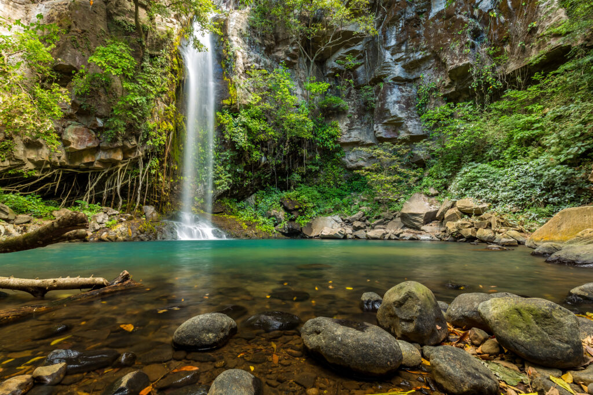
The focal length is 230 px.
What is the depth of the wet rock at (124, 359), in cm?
174.0
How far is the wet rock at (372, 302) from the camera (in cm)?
277.6
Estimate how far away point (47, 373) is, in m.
1.49
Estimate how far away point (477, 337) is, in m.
1.94
